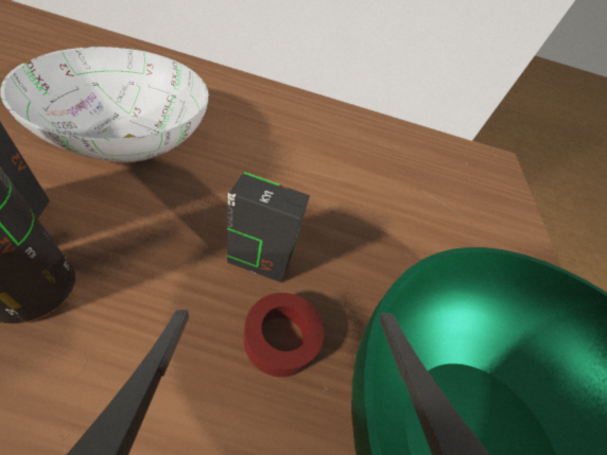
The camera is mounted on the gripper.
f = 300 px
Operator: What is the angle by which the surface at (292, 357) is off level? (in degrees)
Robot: 0
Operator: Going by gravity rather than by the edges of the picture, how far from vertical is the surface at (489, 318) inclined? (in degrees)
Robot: 46
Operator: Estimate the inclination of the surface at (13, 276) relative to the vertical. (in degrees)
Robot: 0
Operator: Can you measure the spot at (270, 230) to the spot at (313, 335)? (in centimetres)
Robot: 7.6
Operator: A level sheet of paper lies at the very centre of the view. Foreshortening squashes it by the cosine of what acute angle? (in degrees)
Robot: 44
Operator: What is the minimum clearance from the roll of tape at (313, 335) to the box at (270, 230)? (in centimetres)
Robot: 1.9
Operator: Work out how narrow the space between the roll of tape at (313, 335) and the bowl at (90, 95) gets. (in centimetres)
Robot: 15.9
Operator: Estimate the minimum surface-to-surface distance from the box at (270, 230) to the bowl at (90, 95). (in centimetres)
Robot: 9.5
